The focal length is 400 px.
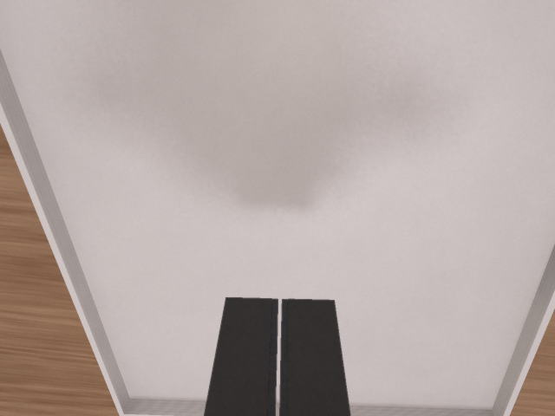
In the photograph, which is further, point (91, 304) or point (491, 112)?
point (91, 304)

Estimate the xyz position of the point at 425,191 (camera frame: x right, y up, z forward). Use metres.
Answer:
(0.053, 0.006, 0.145)

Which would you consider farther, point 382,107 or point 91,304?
point 91,304

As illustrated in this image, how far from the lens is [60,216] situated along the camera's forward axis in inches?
6.28

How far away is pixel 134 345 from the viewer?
0.198 meters

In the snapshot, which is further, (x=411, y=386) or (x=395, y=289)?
(x=411, y=386)

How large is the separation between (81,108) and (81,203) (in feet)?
0.127

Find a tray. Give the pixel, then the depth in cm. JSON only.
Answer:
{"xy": [295, 184], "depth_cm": 14.7}

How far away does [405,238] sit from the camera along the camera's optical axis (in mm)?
156

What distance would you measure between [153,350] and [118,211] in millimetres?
80

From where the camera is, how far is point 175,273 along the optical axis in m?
0.173

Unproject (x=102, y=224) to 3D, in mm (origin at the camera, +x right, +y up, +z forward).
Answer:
(-70, -7, 162)

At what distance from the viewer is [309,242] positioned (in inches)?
6.30

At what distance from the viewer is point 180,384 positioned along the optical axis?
0.695ft

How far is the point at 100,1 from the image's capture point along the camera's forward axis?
12.0 cm

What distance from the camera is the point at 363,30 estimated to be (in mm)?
120

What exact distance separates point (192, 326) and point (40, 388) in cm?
11.1

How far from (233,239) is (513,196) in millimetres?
105
